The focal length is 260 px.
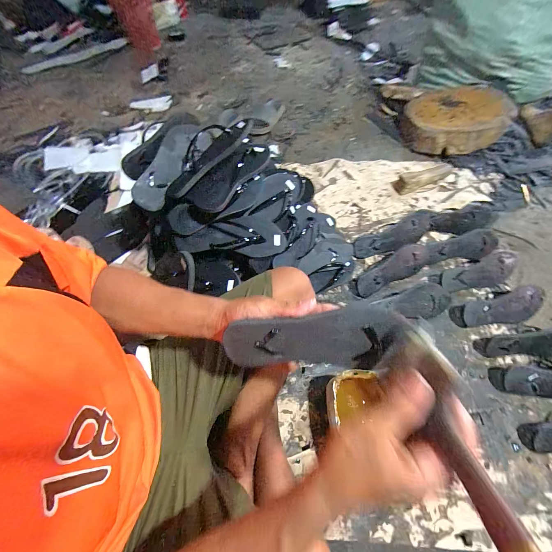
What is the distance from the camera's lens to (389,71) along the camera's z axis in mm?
1416

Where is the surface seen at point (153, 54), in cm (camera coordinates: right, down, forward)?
(-67.5, -122.3, 143.8)

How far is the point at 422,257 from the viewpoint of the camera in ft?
2.397

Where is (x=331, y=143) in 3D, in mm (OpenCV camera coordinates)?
(225, -539, 1059)

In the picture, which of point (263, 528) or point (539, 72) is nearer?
point (263, 528)

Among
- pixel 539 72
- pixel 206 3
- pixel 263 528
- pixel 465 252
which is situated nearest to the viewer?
pixel 263 528

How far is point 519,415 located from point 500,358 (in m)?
0.124

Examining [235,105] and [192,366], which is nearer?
[192,366]

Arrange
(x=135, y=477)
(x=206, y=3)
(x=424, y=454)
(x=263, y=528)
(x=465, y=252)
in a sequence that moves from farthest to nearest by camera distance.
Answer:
(x=206, y=3)
(x=465, y=252)
(x=135, y=477)
(x=263, y=528)
(x=424, y=454)

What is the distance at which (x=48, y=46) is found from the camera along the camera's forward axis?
1.457 m

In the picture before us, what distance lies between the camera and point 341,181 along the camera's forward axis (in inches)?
36.68

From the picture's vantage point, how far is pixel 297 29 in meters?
1.596

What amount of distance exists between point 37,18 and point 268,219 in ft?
6.542

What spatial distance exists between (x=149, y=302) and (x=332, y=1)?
82.10 inches

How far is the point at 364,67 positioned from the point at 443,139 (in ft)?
2.763

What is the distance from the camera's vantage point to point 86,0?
54.32 inches

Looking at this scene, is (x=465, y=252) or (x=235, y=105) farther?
(x=235, y=105)

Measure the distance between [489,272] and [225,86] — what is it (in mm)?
1405

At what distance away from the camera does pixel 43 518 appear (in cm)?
18.2

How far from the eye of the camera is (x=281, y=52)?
4.809 feet

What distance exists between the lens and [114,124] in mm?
1171

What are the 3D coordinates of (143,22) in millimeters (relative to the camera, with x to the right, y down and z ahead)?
(-685, -1313, 1350)

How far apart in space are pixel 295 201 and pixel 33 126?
1.246 m
